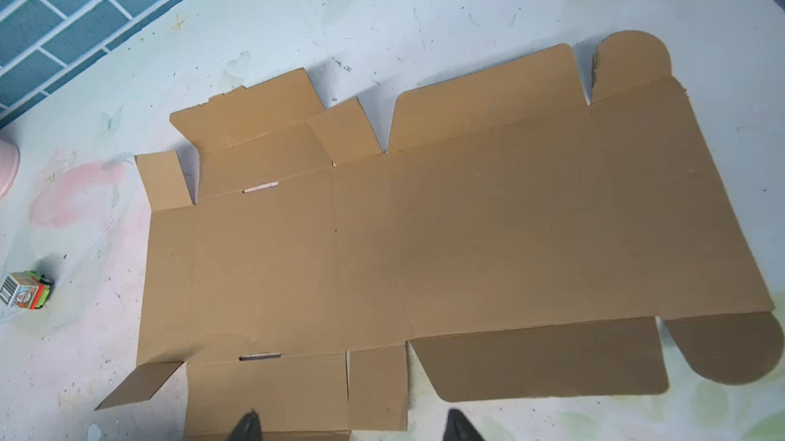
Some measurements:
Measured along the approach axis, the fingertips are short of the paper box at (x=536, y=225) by 155 mm.
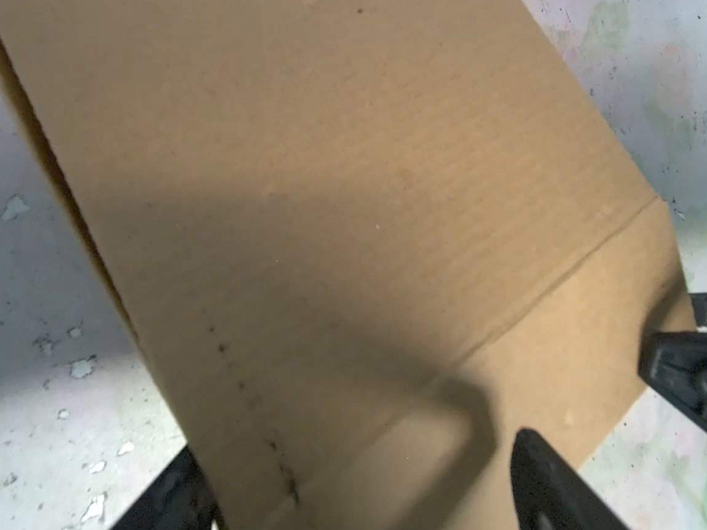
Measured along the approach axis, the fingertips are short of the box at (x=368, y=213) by 29 mm.
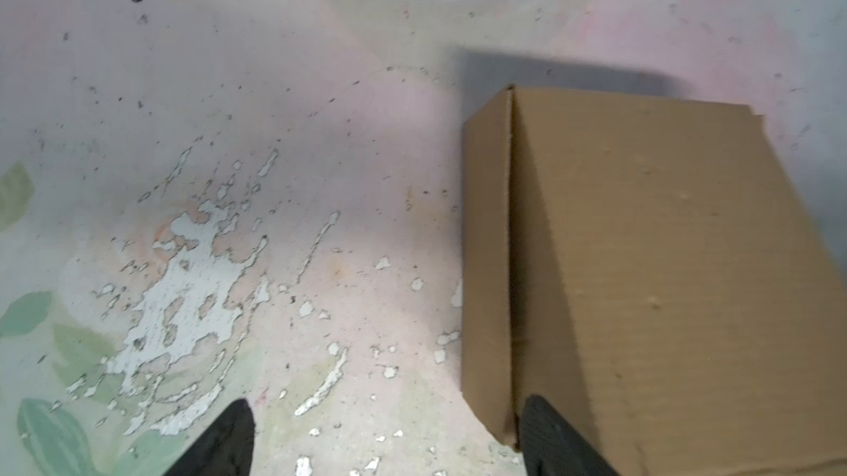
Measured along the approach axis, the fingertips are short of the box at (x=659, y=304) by 47 mm.
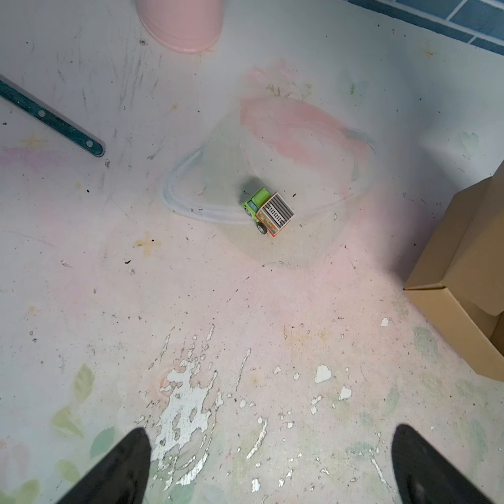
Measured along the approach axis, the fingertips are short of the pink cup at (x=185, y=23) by 306 mm.
